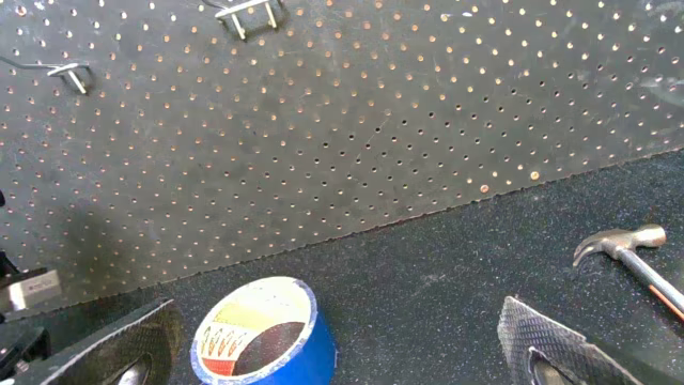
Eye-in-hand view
If image x increased to the left instead, would the x of the pegboard hooks at pixel (237, 25) minus the x of the hammer at pixel (625, 251) be negative or positive? -> Positive.
From the wrist camera's view, if the gripper slides right, is it moving away from or toward the pegboard hooks at pixel (237, 25)? -> Away from.
Suppose a check flags an error unless the tape roll at pixel (262, 337) sits right of the gripper from the camera's view. Would the check pass? -> No.
Would moving the tape roll at pixel (262, 337) rightward in the camera view bring it horizontally closer to the hammer at pixel (625, 251)? -> Yes.
After rotating the image 180 degrees, would the tape roll at pixel (262, 337) be shown higher than the hammer at pixel (625, 251)? -> Yes.
